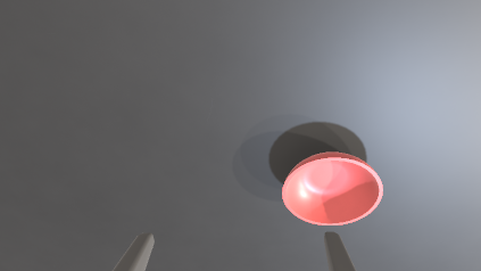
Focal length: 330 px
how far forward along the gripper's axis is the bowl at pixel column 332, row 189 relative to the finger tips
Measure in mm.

Roughly 152 mm ahead of the tips.

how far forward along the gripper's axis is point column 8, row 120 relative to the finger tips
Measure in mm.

Roughly 163 mm ahead of the tips.

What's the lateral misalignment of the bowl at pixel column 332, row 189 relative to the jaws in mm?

That's 70 mm right.

